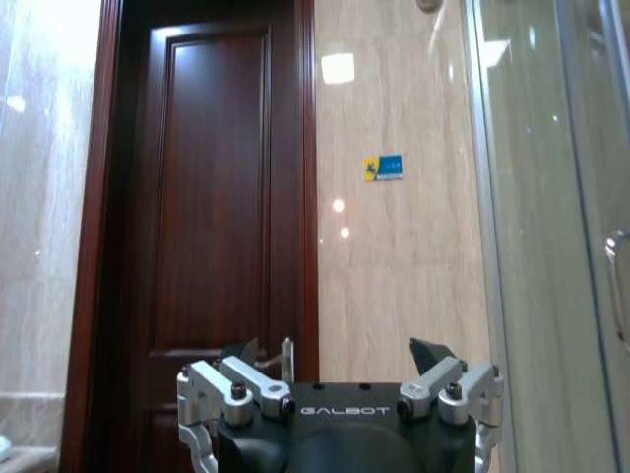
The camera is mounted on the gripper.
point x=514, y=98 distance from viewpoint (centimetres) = 83.3
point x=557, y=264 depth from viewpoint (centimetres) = 67.6
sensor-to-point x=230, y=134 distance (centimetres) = 123.1
